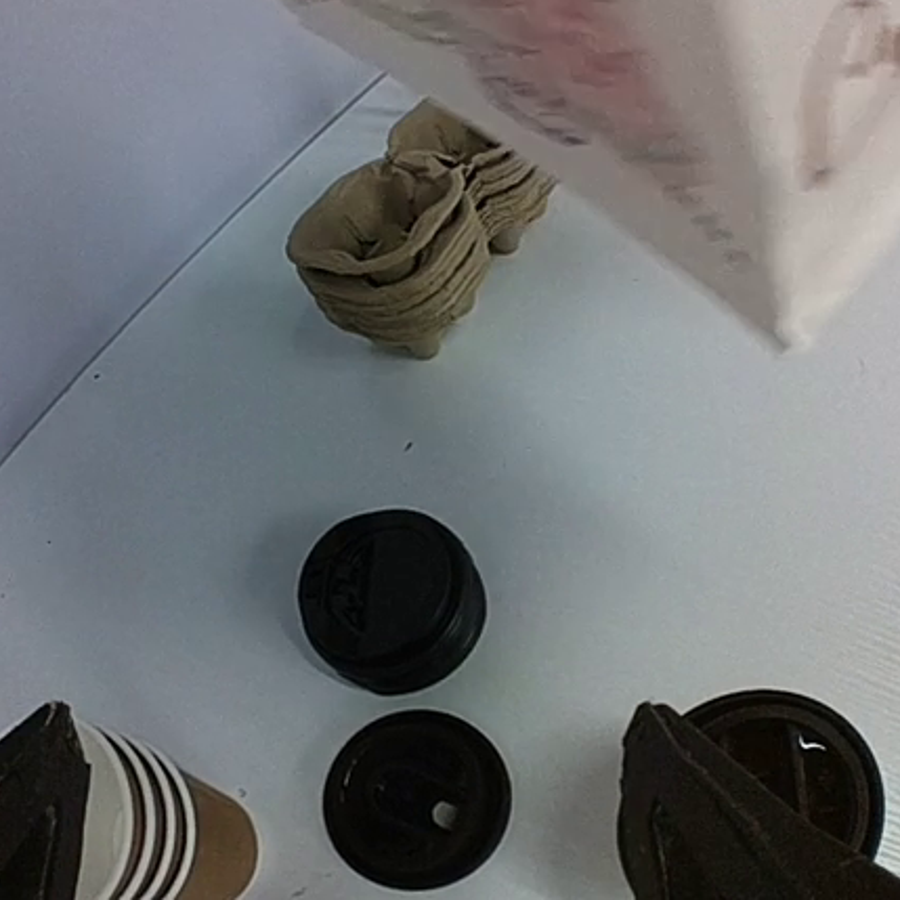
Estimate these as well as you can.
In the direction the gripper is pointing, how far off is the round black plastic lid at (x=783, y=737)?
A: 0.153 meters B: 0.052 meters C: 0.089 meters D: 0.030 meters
B
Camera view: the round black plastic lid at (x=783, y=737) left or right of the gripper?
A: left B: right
B
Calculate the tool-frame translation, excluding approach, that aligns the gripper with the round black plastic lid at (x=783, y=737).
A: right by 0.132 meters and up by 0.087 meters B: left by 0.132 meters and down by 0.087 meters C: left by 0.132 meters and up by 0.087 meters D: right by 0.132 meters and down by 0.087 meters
D
